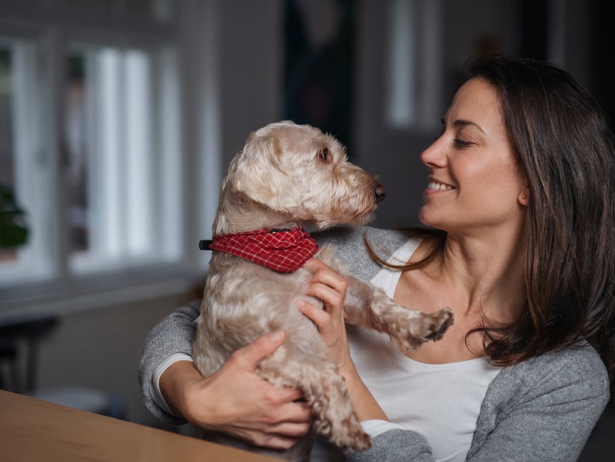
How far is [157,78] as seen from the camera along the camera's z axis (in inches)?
173

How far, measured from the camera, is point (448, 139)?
1.48 metres

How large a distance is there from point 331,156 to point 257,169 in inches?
10.0

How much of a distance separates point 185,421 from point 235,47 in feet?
11.8

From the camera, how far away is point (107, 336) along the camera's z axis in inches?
152

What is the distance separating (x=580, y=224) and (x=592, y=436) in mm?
2851

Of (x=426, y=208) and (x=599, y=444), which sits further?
(x=599, y=444)

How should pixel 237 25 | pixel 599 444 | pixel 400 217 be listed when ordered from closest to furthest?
pixel 599 444 < pixel 237 25 < pixel 400 217

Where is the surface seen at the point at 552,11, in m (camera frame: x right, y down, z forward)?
(2.77, -2.48, 7.27)

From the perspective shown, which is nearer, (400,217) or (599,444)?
(599,444)

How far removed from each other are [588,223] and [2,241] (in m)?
2.34

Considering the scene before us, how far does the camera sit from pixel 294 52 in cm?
508

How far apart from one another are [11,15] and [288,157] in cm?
258

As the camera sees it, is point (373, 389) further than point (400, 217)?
No

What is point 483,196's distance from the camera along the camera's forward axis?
1.44 metres

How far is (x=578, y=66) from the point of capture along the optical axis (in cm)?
741

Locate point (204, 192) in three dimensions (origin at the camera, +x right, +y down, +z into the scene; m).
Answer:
(-0.72, -0.27, 4.54)

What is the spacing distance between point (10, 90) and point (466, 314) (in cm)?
303

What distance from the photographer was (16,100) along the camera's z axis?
3.63m

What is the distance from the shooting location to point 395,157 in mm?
6699

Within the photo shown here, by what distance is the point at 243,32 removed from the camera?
4585 millimetres

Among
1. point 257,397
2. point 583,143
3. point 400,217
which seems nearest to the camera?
point 257,397

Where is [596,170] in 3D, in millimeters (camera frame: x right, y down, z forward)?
(634, -134, 1410)
